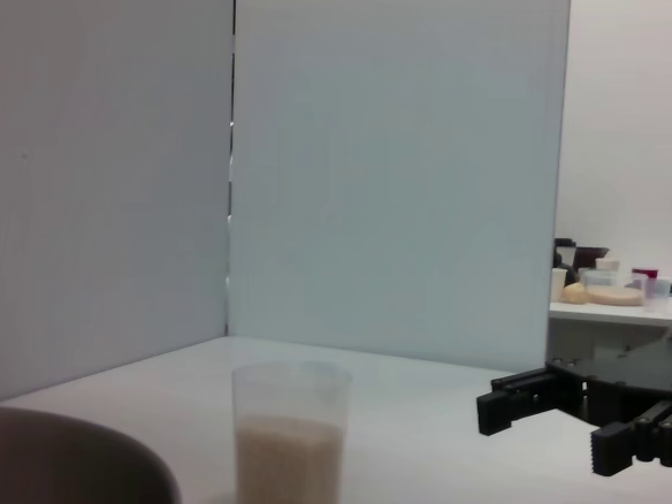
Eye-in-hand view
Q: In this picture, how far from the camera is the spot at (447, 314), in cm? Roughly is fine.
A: Approximately 79 cm.
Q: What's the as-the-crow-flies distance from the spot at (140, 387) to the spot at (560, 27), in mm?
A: Approximately 542 mm.
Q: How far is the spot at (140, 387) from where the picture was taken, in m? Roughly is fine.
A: Approximately 0.65 m.
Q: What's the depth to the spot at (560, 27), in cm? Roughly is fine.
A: Approximately 72 cm.
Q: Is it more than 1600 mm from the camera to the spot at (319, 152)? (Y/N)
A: N.
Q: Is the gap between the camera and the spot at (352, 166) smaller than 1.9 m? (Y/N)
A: Y.
